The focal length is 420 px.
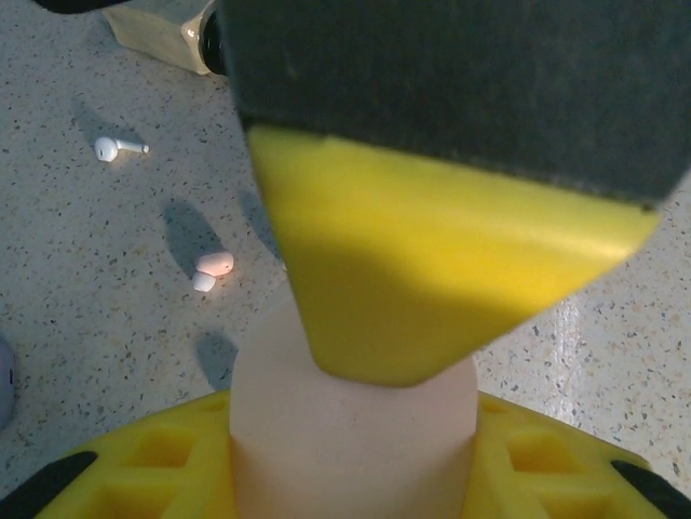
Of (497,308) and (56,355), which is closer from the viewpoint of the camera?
(497,308)

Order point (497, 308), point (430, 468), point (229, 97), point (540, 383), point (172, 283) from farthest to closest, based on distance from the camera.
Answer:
point (229, 97) > point (172, 283) > point (540, 383) > point (430, 468) > point (497, 308)

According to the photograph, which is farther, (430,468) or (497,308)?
(430,468)

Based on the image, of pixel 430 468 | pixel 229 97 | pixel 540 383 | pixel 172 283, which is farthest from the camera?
pixel 229 97

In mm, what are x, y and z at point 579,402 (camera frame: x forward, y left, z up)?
(209, -118, -72)

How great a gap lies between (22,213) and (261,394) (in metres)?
0.277

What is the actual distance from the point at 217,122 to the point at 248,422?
264 millimetres

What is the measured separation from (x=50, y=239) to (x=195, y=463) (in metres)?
0.254

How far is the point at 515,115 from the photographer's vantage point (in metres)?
0.033

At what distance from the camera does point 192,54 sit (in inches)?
11.31

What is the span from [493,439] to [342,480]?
0.080 feet

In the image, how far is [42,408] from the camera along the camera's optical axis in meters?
0.214

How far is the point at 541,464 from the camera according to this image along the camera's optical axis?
67mm

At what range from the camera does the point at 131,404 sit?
0.701 feet

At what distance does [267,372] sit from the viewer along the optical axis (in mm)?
68

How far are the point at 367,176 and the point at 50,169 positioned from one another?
318 millimetres

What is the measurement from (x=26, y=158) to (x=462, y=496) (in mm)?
334

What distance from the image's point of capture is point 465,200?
0.034 m

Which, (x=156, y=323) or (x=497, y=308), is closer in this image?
(x=497, y=308)

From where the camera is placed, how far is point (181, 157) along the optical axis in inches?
10.95

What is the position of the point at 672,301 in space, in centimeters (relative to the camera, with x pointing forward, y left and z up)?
(23.0, -18.1, -2.3)

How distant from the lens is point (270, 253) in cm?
24.8

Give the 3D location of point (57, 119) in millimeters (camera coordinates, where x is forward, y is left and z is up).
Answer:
(294, 203, 98)
